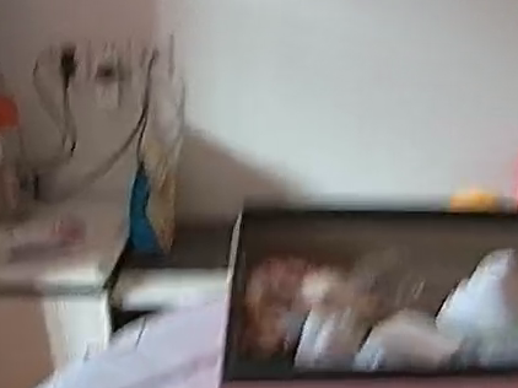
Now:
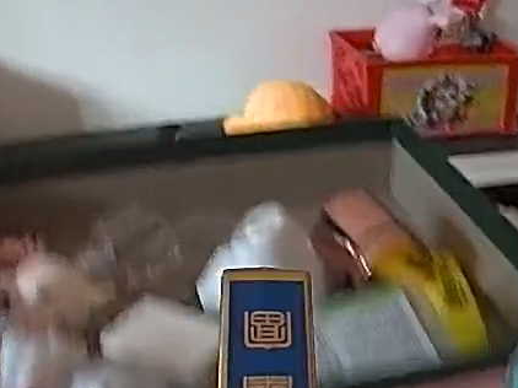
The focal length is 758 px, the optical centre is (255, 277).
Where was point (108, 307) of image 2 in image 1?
[371, 316]
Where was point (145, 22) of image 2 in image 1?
[355, 125]
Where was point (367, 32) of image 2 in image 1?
out of view
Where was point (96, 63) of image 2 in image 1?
[307, 157]
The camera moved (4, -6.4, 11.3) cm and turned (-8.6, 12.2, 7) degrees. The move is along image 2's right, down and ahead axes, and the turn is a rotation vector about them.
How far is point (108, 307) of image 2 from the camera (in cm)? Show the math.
Same point in image 1: (371, 316)
Lens distortion: small
Without the rotation = (371, 316) rotated by (8.6, -12.2, -7) degrees = (206, 197)
Disparity in y = 197 - 307 = -110 px
Pixels from centre = 197 - 277 = -80 px
Depth = (focal length · move down - pixels from centre · move ahead) / disparity = (758 · (-6.4) - (-80) · 11.3) / (-110) = (-4851.2 - (-904)) / (-110) = -3947.2 / (-110) = 35.9 cm
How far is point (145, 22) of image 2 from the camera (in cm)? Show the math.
Same point in image 1: (355, 125)
Lens distortion: too large to triangulate
Depth by eye ≈ 135.9 cm
